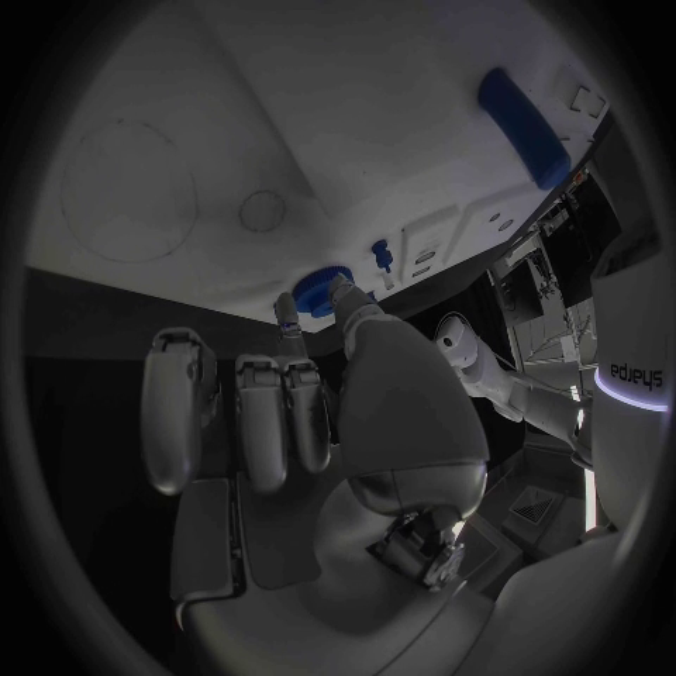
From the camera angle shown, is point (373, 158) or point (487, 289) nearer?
point (373, 158)

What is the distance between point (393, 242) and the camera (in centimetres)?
15.4

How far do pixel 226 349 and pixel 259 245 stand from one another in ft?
0.622

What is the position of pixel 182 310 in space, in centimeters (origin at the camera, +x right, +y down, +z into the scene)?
(-12.0, -1.7, 12.1)

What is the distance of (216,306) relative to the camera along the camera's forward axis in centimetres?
13.8

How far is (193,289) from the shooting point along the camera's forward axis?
107 millimetres

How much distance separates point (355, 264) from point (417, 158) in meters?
0.106

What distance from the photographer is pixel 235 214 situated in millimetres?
77

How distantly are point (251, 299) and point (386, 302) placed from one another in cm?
24.5

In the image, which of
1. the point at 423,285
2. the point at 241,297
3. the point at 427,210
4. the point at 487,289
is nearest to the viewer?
the point at 427,210

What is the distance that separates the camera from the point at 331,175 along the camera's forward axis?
0.214 ft

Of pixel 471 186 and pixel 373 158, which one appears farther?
pixel 471 186

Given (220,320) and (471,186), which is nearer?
(471,186)

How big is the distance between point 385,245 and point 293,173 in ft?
0.318

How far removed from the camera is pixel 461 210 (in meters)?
0.132

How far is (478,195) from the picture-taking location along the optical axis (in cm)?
11.5

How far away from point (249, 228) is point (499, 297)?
1.586m

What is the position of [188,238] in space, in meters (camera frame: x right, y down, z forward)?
(-0.073, -0.040, 0.073)

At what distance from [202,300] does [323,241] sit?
98 mm

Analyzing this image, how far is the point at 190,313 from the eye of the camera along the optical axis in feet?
0.425

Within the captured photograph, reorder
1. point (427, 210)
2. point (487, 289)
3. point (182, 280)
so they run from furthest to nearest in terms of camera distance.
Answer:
point (487, 289), point (427, 210), point (182, 280)

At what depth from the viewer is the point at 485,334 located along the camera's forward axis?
1083 millimetres

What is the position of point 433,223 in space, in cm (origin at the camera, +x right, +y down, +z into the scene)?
(8.0, -7.4, 13.0)
